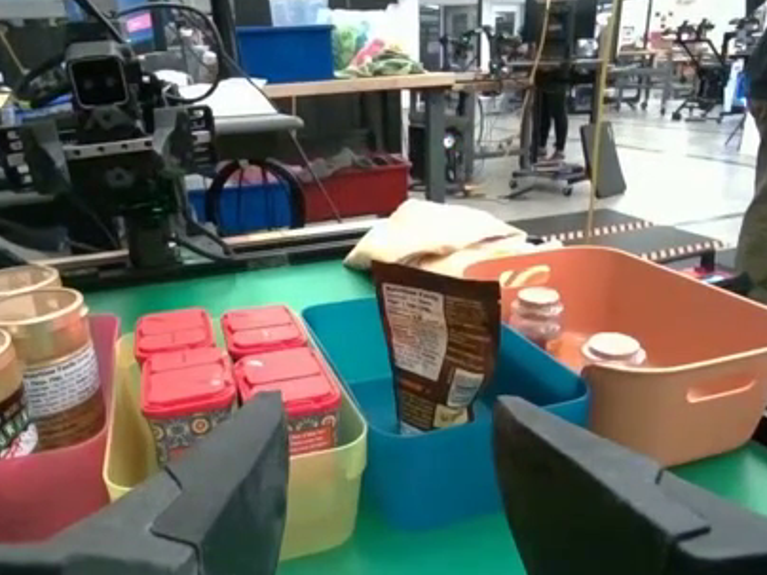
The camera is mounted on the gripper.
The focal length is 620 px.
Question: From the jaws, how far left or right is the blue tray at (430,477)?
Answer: Maybe 38 mm to the right.

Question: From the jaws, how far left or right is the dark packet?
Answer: Maybe 50 mm to the right.

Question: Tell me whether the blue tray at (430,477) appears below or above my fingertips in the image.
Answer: In the image, the blue tray at (430,477) is below the fingertips.

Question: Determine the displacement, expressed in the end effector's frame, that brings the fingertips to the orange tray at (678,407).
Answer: It's 174 mm to the right, 106 mm down and 194 mm forward.

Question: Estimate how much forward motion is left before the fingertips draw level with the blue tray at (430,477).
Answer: About 166 mm, forward only.

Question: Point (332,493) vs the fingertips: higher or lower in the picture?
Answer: In the picture, point (332,493) appears lower than the fingertips.

